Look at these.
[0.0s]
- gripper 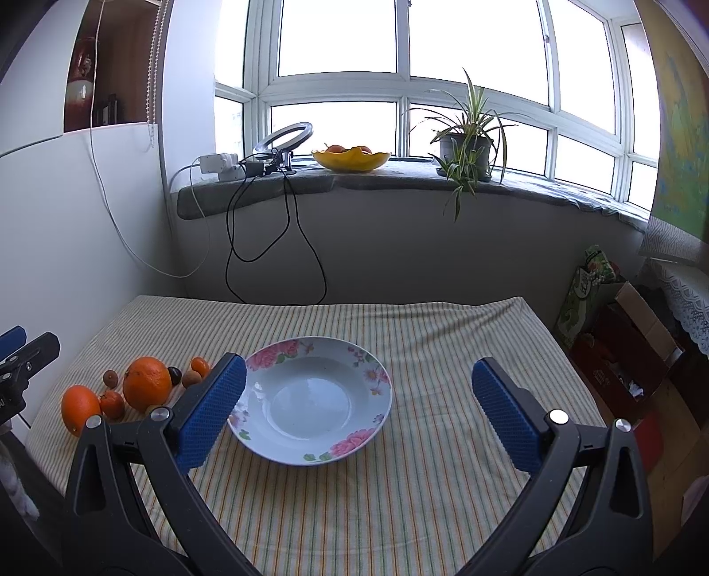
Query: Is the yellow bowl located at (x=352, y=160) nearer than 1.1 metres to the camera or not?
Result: Yes
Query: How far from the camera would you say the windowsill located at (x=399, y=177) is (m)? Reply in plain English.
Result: 0.53 metres.
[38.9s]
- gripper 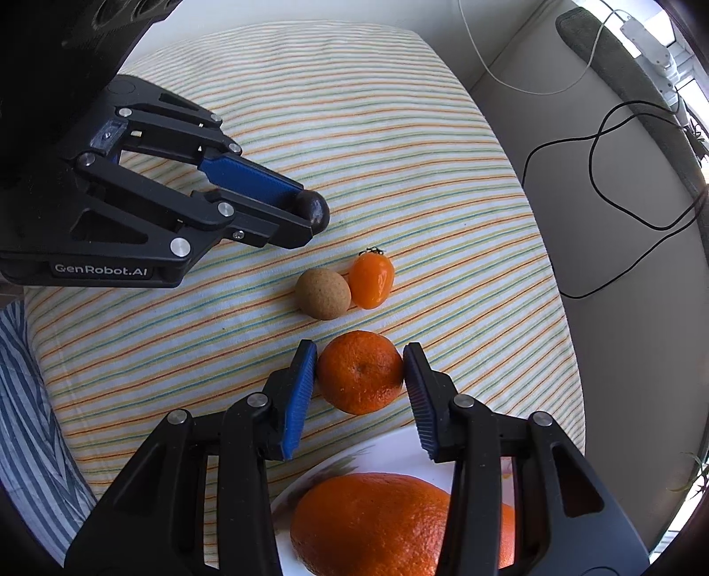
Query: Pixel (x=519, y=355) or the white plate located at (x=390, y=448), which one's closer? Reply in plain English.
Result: The white plate located at (x=390, y=448), by the look of it.
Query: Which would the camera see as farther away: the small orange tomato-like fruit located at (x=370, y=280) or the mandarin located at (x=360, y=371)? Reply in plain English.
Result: the small orange tomato-like fruit
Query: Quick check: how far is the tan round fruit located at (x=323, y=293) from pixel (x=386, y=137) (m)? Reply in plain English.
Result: Estimated: 0.13 metres.
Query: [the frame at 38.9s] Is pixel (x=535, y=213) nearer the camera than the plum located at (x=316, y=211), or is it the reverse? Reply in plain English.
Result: That would be the plum located at (x=316, y=211).
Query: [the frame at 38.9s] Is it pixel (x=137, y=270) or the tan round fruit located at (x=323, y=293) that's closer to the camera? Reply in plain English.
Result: That's pixel (x=137, y=270).
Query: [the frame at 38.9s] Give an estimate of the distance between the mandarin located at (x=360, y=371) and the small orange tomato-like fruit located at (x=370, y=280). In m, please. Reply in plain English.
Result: roughly 0.05 metres
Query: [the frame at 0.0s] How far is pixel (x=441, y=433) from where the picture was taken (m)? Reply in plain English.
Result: Approximately 0.23 metres.
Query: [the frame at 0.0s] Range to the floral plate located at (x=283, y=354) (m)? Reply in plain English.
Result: Maybe 0.30 metres.
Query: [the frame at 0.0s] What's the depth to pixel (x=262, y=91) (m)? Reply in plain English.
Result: Depth: 1.00 metres.
